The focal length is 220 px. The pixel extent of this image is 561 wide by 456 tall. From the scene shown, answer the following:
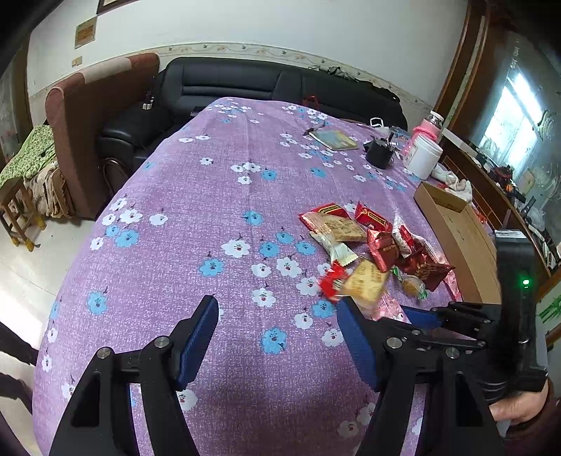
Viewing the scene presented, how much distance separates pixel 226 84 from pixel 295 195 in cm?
132.0

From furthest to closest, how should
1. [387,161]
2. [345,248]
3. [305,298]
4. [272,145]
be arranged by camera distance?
[387,161] > [272,145] > [345,248] > [305,298]

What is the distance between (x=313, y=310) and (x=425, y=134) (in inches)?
24.69

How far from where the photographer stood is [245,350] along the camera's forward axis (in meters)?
0.156

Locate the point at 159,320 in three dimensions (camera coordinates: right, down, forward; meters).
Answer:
(-0.097, 0.064, 0.150)

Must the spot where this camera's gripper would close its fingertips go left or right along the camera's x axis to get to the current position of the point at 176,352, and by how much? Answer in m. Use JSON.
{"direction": "left", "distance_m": 0.038}

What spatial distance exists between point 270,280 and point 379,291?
0.111 metres

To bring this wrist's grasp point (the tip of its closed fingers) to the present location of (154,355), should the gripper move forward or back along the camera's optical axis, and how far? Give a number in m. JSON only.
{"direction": "back", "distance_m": 0.067}

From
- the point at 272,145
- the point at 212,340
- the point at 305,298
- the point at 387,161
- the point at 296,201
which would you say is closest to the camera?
the point at 212,340

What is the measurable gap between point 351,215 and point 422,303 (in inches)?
6.22

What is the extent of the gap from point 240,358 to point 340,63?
1833mm

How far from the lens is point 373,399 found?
0.461ft

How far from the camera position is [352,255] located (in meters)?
0.229

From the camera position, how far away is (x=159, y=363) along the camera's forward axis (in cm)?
6.0

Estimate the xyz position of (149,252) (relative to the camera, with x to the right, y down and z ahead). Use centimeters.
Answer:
(-12.6, 1.0, 18.7)

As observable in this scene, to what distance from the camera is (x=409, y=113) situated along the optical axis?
4.578 ft

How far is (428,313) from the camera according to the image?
0.167m

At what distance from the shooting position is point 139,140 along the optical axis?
85.9 cm

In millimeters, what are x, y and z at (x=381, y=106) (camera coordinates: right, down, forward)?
(781, -1012, 1235)

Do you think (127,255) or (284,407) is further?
(127,255)

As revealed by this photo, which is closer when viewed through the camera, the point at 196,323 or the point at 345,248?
the point at 196,323

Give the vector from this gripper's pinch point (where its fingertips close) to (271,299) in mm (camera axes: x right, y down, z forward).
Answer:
(-5, 17, 61)

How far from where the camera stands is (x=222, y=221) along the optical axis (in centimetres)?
23.7

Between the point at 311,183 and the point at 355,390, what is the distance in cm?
28.2

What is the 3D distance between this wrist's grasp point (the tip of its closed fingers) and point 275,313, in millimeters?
61

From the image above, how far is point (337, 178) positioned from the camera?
346mm

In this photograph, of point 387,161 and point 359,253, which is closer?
point 359,253
